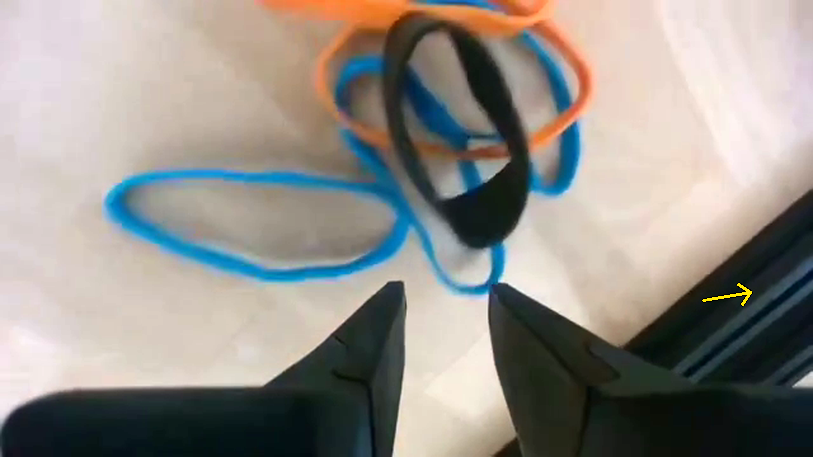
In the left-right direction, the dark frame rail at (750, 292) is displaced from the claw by 127 millimetres to the right.
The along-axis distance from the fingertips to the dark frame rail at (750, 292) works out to 49 millimetres.
